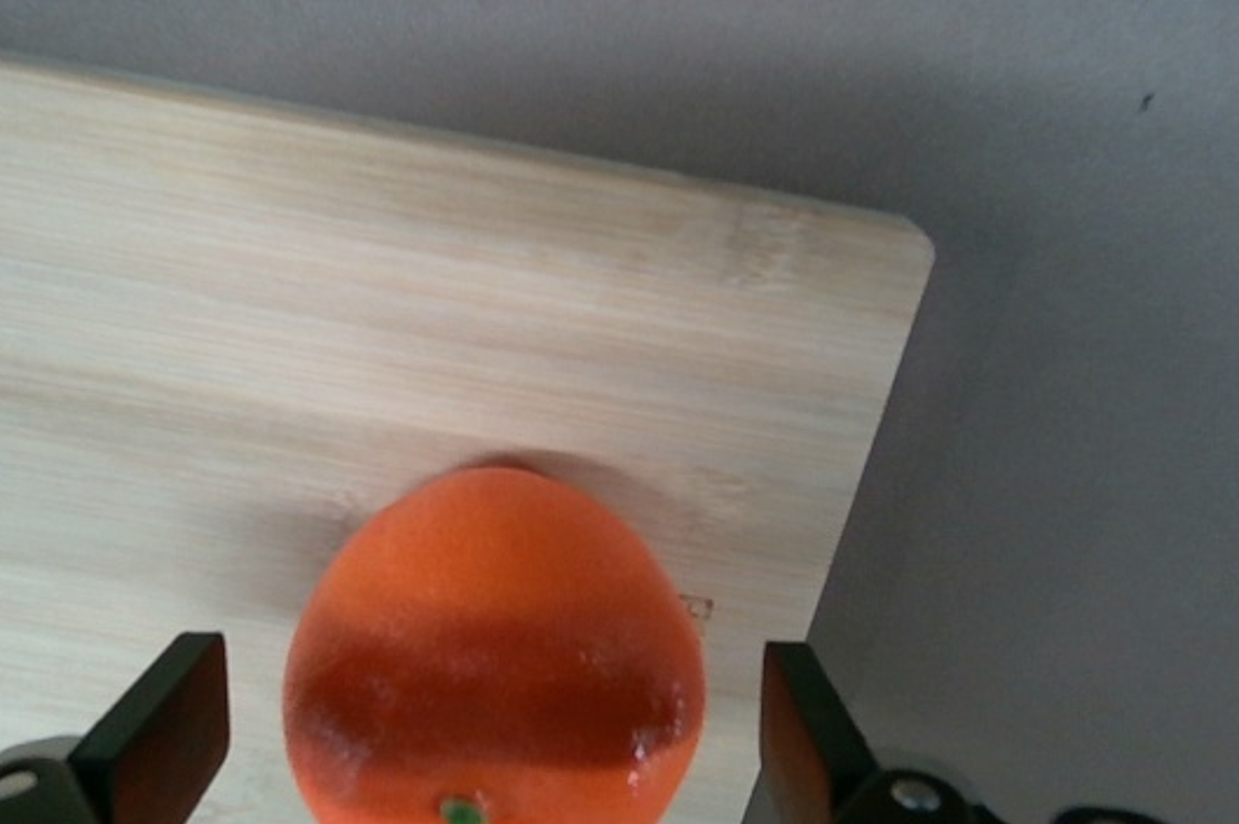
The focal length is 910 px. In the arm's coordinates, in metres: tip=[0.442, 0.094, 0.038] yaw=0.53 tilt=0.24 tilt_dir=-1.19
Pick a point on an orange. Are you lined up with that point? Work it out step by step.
Orange: pixel (495, 689)
Spot straight below the gripper: (496, 690)
Offset right in the image ~ 0.002 m
Offset up in the image ~ 0.015 m
Image right, in the arm's axes = (cos(yaw), sin(yaw)) = (cos(0.53), sin(0.53)) = (0.863, 0.506)
Image up, in the arm's axes = (-sin(yaw), cos(yaw)) = (-0.506, 0.863)
Move = offset right * image right + offset up * image up = 0.002 * (0.863, 0.506) + 0.015 * (-0.506, 0.863) = (-0.006, 0.014) m
Target = tip + move = (0.442, 0.094) + (-0.006, 0.014) = (0.436, 0.108) m
Distance to move = sqrt((-0.006)**2 + 0.014**2) = 0.015 m
Lined up (within 0.02 m)? 0.015 < 0.02, so yes
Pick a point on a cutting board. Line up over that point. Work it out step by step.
Cutting board: pixel (137, 335)
Spot straight below the gripper: (496, 690)
Offset right in the image ~ -0.072 m
Offset up in the image ~ 0.057 m
Image right, in the arm's axes = (cos(yaw), sin(yaw)) = (cos(0.53), sin(0.53)) = (0.863, 0.506)
Image up, in the arm's axes = (-sin(yaw), cos(yaw)) = (-0.506, 0.863)
Move = offset right * image right + offset up * image up = -0.072 * (0.863, 0.506) + 0.057 * (-0.506, 0.863) = (-0.091, 0.013) m
Target = tip + move = (0.442, 0.094) + (-0.091, 0.013) = (0.351, 0.107) m
Distance to move = sqrt((-0.091)**2 + 0.013**2) = 0.092 m
Lined up before the move (within 0.02 m)? 0.092 >= 0.02, so no
